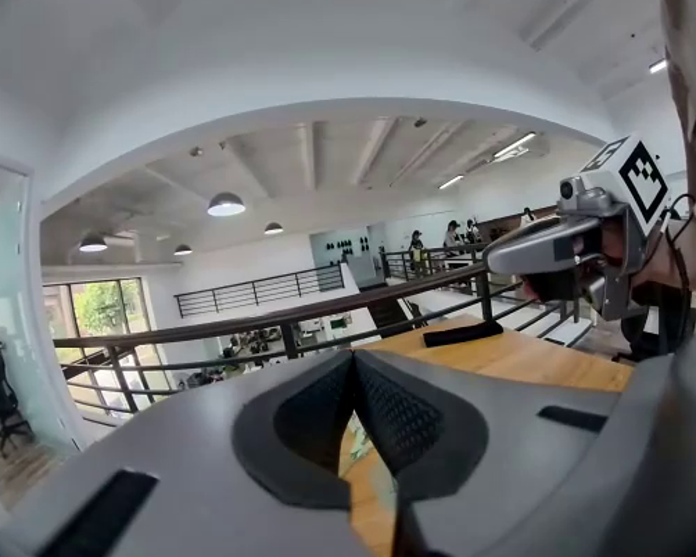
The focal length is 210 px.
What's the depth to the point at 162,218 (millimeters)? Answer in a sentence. The camera is separated from the point at 162,218 by 4521 mm.
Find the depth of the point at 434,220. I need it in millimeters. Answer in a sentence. In this image, the depth of the point at 434,220 is roughly 6939 mm.
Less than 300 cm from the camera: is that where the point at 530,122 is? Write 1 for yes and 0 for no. 1
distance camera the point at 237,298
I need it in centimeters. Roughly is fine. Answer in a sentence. The camera sees the point at 237,298 at a depth of 656 cm.
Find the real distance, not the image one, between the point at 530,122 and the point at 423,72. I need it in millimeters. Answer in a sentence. The point at 530,122 and the point at 423,72 sit about 1291 mm from each other.
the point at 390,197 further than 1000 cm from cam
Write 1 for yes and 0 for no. 0
